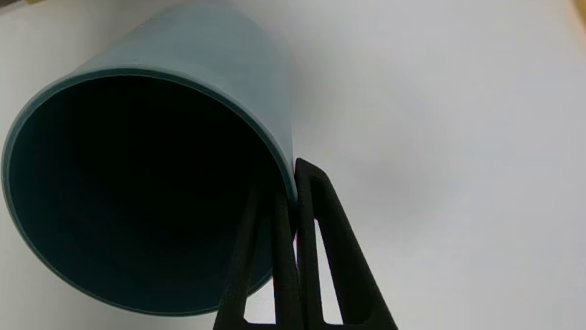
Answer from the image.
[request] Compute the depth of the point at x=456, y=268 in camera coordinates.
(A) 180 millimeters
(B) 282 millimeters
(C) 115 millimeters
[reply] (B) 282 millimeters
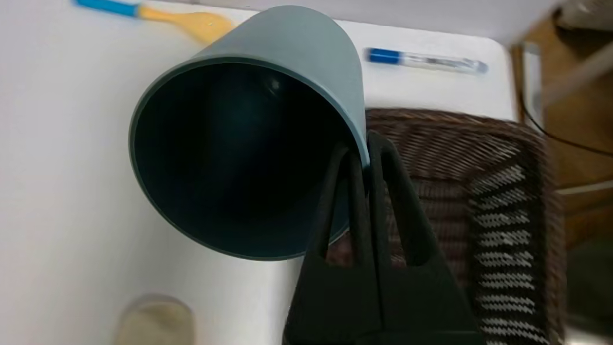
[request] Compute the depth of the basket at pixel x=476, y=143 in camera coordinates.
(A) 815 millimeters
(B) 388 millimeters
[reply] (B) 388 millimeters
